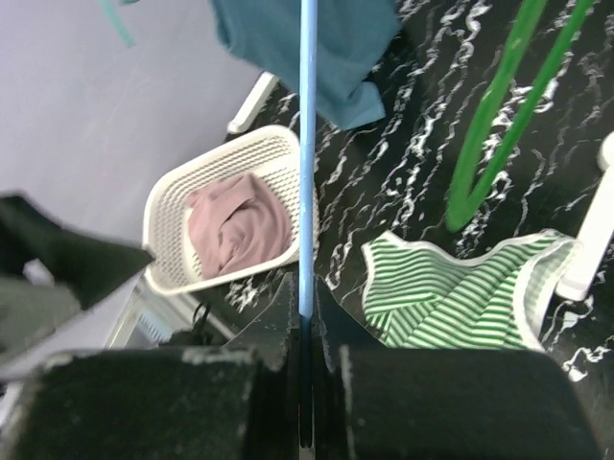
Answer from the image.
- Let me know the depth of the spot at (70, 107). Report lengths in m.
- 0.585 m
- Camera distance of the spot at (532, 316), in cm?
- 43.2 cm
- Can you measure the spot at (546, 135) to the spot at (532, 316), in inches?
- 9.5 in
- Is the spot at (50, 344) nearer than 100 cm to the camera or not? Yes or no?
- Yes
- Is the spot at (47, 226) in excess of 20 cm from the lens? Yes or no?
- Yes
